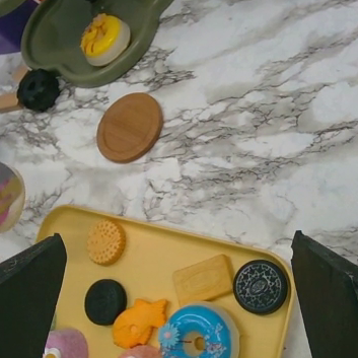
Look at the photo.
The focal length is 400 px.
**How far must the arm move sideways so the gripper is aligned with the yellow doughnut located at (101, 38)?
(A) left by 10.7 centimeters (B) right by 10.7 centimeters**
A

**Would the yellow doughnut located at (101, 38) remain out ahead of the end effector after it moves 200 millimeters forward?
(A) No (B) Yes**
B

